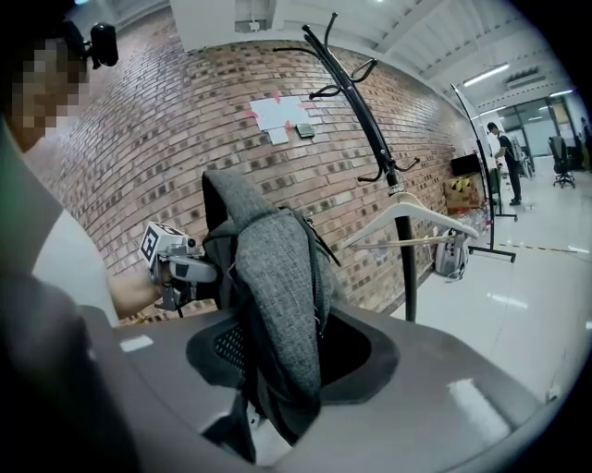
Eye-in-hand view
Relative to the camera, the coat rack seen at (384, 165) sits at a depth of 0.37 meters.
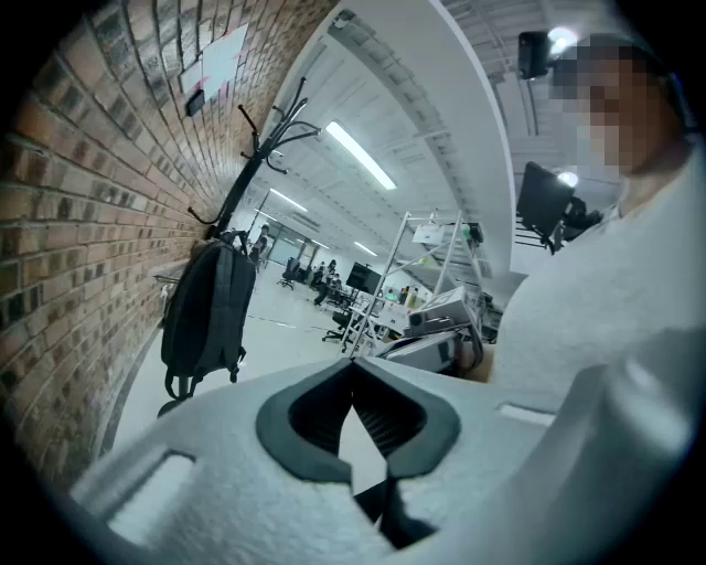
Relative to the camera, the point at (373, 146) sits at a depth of 1.96 meters.
